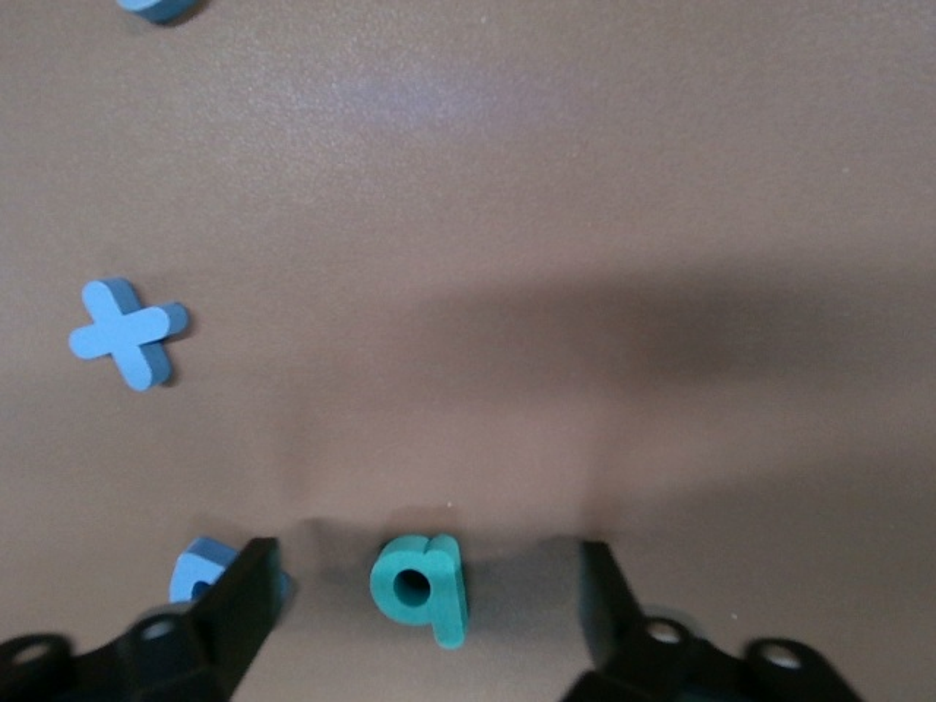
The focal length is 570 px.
Q1. Hey, could you tell me where the blue plus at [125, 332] sits relative to the gripper camera? Give me x, y, z in millimeters, with the axes defined as x forward, y right, z down.
A1. (145, -89, -5)

Q2. State the position of the teal foam letter relative to the fingertips of the gripper as x, y, z values in millimeters, with the camera axes being x forward, y right, z down.
A2. (-1, -5, 7)

